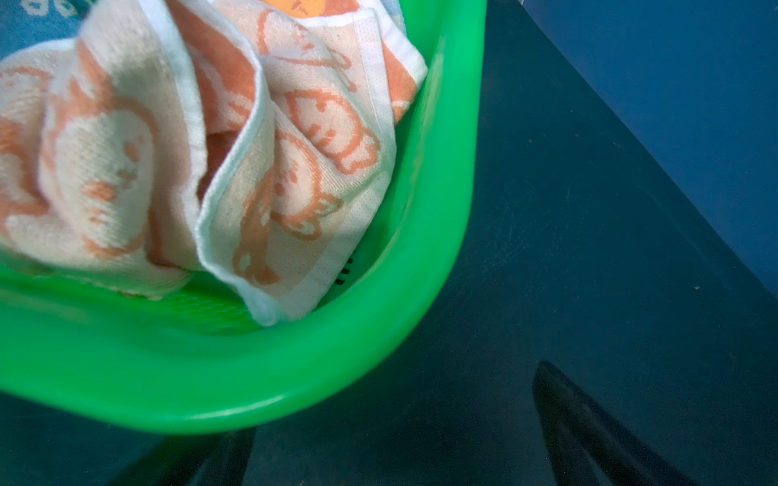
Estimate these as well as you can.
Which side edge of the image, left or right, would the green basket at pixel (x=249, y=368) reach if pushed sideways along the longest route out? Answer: Right
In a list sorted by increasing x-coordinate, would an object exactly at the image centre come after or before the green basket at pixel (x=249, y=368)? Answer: After
